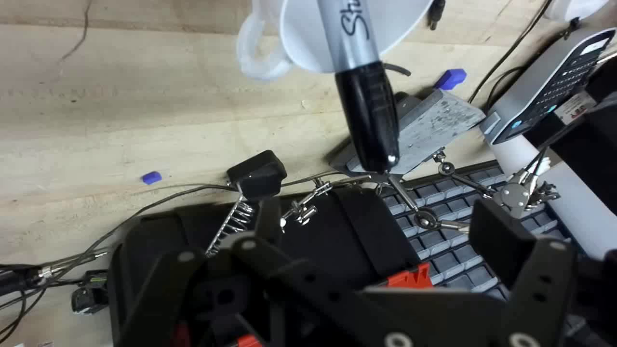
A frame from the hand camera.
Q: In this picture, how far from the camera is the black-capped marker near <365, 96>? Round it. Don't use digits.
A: Sixteen centimetres
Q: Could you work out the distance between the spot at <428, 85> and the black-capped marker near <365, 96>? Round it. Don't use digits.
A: Twenty-seven centimetres
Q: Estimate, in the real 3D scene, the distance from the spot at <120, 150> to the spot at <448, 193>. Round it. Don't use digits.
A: Sixty-three centimetres
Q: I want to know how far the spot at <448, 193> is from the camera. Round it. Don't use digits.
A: Seventy-four centimetres
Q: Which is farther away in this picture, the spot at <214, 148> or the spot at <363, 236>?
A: The spot at <363, 236>
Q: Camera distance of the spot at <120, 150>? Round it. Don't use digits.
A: Twenty-eight centimetres
